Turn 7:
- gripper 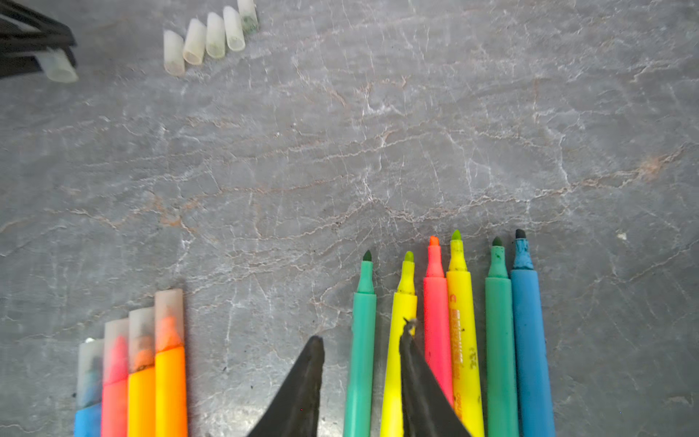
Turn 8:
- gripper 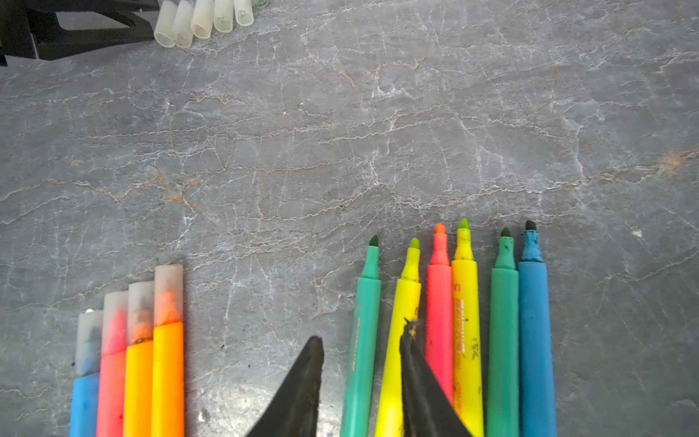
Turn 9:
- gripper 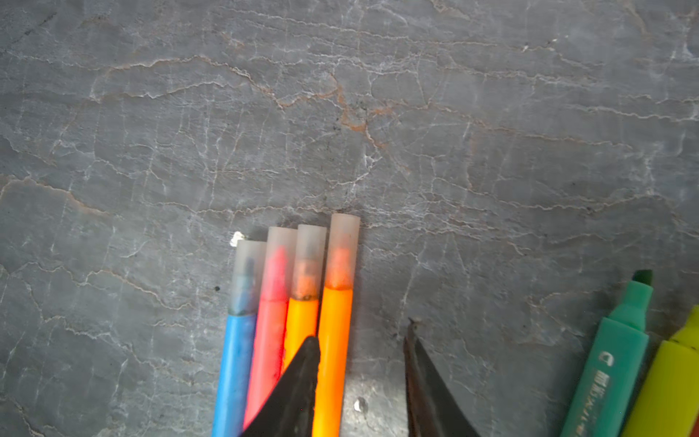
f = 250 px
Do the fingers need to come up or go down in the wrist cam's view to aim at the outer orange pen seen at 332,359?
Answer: down
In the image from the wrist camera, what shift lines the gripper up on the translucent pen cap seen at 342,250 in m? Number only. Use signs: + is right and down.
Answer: -0.006, -0.014
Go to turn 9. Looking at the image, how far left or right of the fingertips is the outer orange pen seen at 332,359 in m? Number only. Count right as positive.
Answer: -0.011
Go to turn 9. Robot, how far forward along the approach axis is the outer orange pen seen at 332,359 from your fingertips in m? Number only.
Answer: 0.014
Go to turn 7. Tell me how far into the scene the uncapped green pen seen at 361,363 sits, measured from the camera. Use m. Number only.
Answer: 0.146
